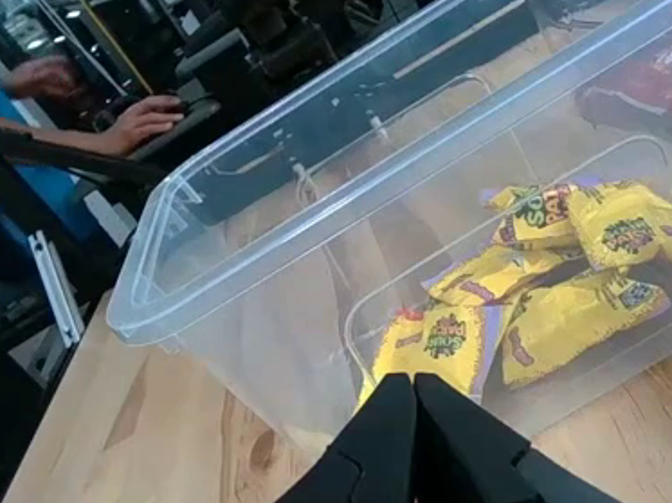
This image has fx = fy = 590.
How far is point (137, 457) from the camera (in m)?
0.412
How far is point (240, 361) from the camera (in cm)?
20.5
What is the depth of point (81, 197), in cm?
77.6
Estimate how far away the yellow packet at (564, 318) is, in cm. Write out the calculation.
Physical size ~ 5.7 cm
Endpoints: (503, 352), (634, 281)
Size in the image = sqrt((634 - 503)**2 + (352 - 281)**2) = 149 px
Distance = focal length * physical size / size in the image = 590 * 5.7 / 149 = 22.6 cm
